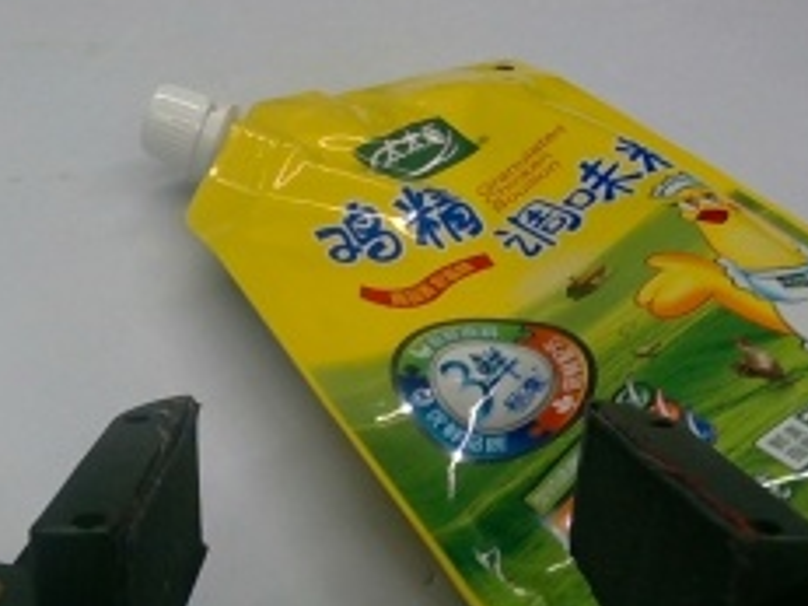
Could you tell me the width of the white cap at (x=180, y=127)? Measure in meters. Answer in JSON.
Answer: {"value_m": 0.021}
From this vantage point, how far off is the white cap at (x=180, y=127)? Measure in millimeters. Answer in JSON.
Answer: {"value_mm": 200}
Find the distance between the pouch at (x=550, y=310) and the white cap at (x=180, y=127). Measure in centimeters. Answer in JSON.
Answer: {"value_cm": 10.7}
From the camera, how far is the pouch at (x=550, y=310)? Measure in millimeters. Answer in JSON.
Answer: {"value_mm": 169}
